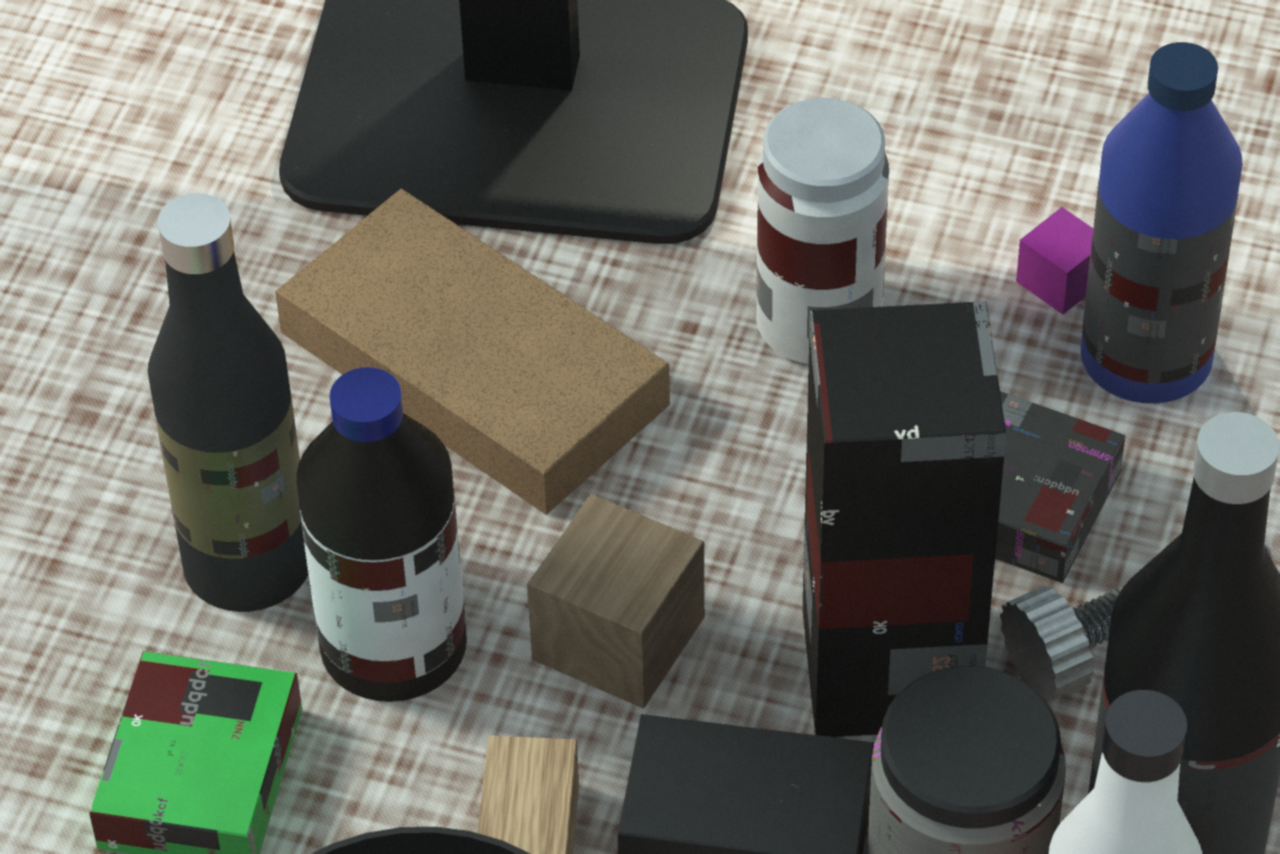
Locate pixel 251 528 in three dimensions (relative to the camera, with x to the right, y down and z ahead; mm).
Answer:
(-172, 45, 1704)

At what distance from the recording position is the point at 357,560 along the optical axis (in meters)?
1.637

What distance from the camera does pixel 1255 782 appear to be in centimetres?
153.1

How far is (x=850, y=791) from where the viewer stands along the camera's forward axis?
1.632 metres

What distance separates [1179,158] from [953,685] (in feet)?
0.913

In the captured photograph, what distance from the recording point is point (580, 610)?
5.508 feet

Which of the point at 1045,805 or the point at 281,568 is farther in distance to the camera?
the point at 281,568

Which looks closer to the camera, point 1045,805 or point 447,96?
point 1045,805

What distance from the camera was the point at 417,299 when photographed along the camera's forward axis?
182.6 centimetres

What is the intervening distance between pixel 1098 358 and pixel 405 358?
32.6 centimetres

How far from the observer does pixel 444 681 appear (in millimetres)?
1722

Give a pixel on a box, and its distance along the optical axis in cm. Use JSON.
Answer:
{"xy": [897, 502], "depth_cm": 157.2}

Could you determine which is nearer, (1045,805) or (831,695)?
(1045,805)

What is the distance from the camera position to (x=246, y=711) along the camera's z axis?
1.679 m

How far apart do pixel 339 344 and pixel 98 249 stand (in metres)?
0.152

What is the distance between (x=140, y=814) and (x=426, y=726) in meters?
0.138

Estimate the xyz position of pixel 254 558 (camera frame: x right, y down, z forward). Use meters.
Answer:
(-0.172, 0.059, 1.721)

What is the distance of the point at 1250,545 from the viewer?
1.441m
